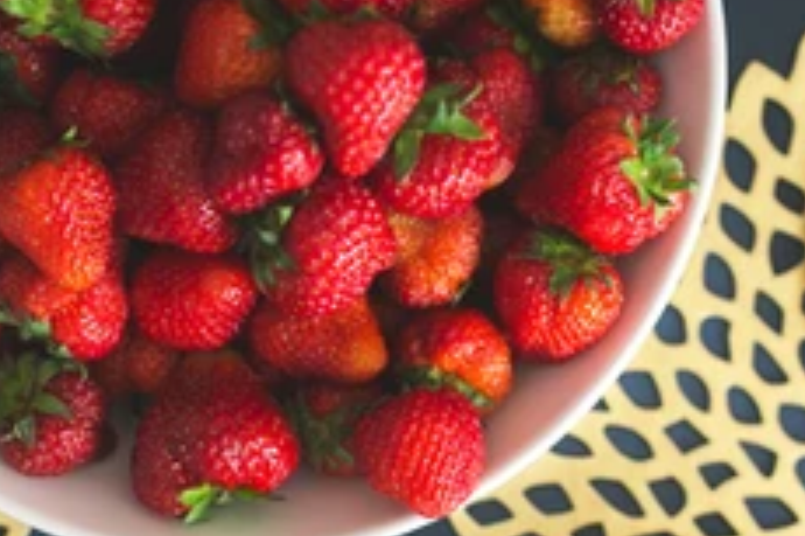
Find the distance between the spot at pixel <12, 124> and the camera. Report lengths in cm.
The spot at pixel <12, 124> appears at a camera distance of 57.2 centimetres.

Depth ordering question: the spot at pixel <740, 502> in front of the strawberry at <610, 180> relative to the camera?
Nope

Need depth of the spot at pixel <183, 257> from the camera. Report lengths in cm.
The spot at pixel <183, 257> has a depth from the camera of 57.5 centimetres.

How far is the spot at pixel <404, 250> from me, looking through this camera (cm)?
The distance between the lens and the spot at pixel <404, 250> is 57.6 centimetres.

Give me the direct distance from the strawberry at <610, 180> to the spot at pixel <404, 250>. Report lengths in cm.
The strawberry at <610, 180> and the spot at pixel <404, 250> sit about 5.1 centimetres from each other.

